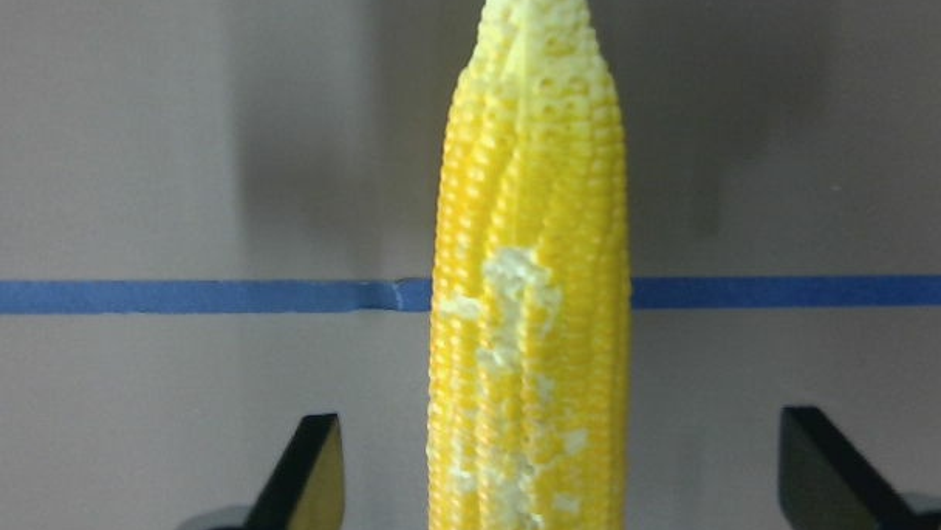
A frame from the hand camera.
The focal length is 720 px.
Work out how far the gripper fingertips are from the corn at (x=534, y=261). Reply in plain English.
The straight-line distance between the gripper tips and the corn at (x=534, y=261) is 40 mm.
